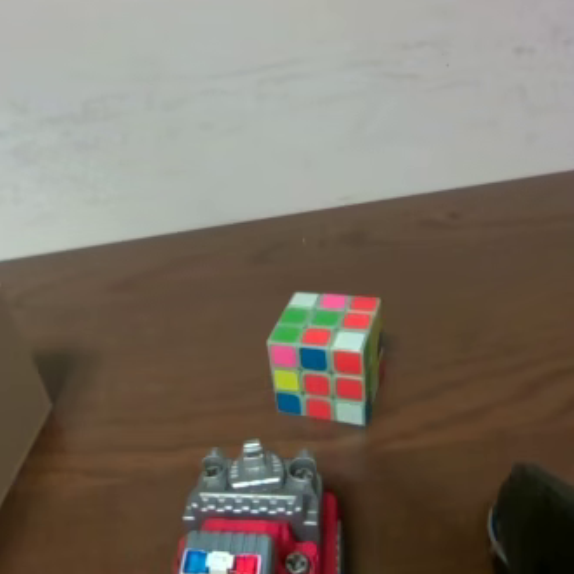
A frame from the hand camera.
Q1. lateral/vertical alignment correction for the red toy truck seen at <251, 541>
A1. 7 mm to the right, 80 mm down

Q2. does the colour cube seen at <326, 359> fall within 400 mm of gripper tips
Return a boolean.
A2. true

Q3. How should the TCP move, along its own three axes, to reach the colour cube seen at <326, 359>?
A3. 53 mm to the right, 90 mm down, 197 mm forward

